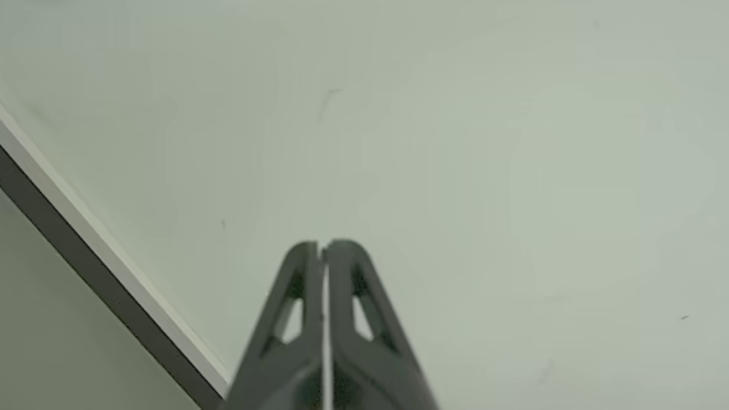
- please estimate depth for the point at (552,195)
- 0.633 m.
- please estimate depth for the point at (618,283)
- 0.687 m.
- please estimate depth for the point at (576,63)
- 0.563 m.
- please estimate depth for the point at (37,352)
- 0.609 m.
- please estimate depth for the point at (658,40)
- 0.551 m.
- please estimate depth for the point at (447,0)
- 0.538 m.
